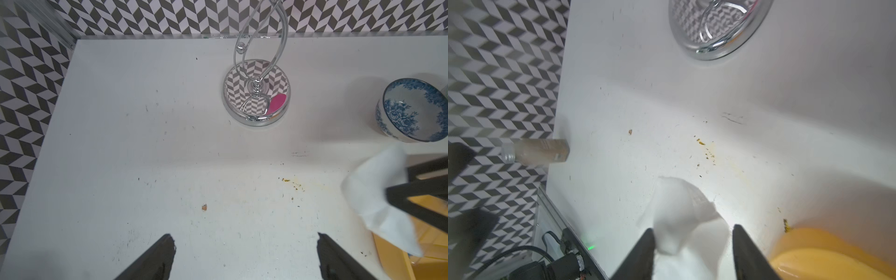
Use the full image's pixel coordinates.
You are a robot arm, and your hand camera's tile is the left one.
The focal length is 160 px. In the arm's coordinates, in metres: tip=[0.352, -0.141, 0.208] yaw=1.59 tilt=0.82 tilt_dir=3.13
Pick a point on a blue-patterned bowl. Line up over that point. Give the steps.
Blue-patterned bowl: pixel (412, 109)
Where the gripper would land: (231, 217)
Offset right in the image ≈ 0.366 m
Offset up in the image ≈ 0.189 m
Image right, in the arm's axes = (cos(yaw), sin(yaw)) = (cos(1.59), sin(1.59)) = (-0.019, 1.000)
Image up, in the arm's axes = (-sin(yaw), cos(yaw)) = (-1.000, -0.019)
Move = offset right × image right + offset up × image up = 0.366 × (-0.019, 1.000) + 0.189 × (-1.000, -0.019) = (-0.196, 0.362) m
New position = tip + move = (0.352, -0.141) + (-0.196, 0.362) = (0.156, 0.221) m
Distance to move = √((-0.196)² + 0.362²) = 0.412 m
Lined up before the move (within 0.02 m)? 0.412 ≥ 0.02, so no
